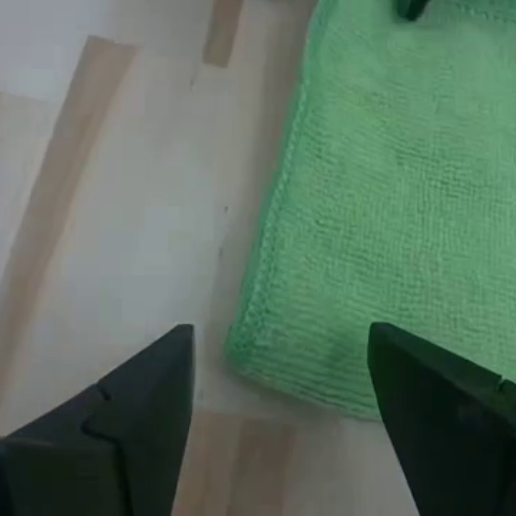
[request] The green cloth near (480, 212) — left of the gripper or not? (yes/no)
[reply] No.
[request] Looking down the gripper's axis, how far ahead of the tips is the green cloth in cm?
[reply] 4.2 centimeters.
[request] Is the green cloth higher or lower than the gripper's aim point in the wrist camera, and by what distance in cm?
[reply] 2.0 centimeters up.
